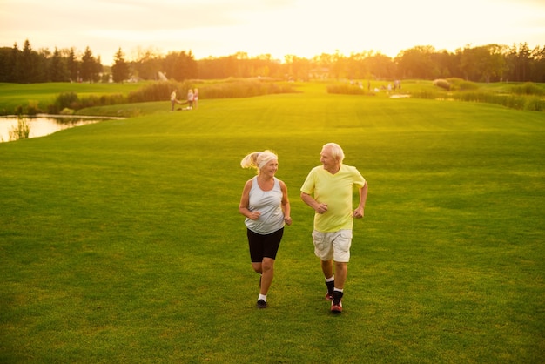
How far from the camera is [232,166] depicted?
22266 mm

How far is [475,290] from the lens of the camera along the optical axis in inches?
353

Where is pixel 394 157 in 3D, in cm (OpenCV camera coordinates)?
(518, -105, 2373)

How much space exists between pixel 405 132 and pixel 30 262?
75.7 ft

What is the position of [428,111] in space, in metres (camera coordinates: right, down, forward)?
(11.14, -5.06, 39.97)

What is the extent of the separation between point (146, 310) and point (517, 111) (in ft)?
122

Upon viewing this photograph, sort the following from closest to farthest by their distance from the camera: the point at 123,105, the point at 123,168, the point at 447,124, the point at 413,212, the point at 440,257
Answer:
the point at 440,257 → the point at 413,212 → the point at 123,168 → the point at 447,124 → the point at 123,105

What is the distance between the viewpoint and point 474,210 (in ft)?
50.1

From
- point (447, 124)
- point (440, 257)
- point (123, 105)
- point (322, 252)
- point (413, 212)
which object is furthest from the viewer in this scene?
point (123, 105)

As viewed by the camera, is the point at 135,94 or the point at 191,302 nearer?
the point at 191,302

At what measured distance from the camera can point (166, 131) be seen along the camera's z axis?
3600 cm

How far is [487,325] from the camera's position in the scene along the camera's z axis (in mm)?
7531

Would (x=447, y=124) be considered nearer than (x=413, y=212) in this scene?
No

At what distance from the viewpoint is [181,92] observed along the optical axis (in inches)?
2852

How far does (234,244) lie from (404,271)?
3.74 m

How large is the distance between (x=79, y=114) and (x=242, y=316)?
6111 centimetres

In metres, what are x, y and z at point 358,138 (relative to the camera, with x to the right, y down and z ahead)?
(4.34, -2.22, 28.34)

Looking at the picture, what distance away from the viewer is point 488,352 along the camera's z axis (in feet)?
22.0

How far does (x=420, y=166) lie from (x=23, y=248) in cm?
1554

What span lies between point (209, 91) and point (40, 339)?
6655cm

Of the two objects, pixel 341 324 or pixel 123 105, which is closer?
pixel 341 324

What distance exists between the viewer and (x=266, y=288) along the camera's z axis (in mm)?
8227

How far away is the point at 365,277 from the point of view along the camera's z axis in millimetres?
9812
